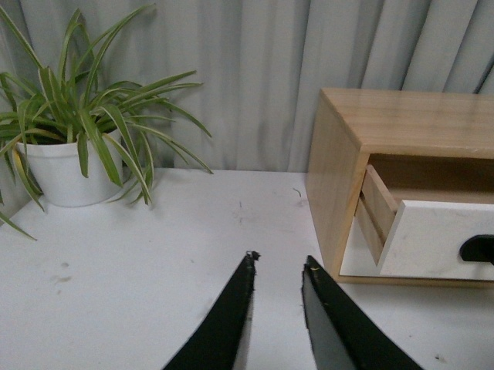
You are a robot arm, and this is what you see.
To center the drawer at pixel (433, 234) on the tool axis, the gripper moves 14.6 cm right and 9.0 cm down.
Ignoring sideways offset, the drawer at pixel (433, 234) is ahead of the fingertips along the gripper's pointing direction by 12.3 cm.
